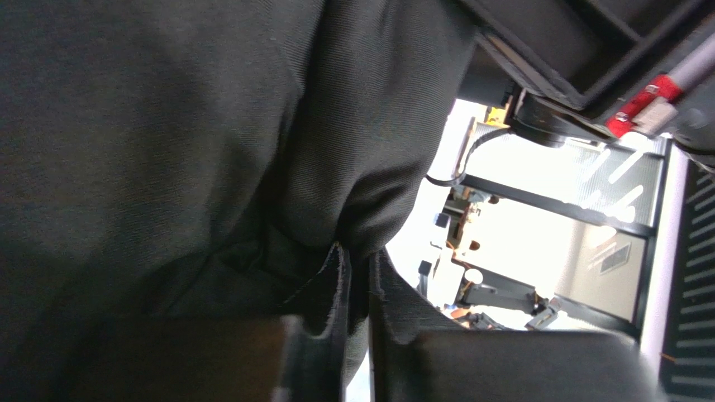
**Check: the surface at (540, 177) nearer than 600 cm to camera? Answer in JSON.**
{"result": true}

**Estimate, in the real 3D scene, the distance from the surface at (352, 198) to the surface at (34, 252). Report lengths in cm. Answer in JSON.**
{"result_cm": 8.5}

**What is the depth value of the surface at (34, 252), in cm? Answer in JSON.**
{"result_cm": 7.0}

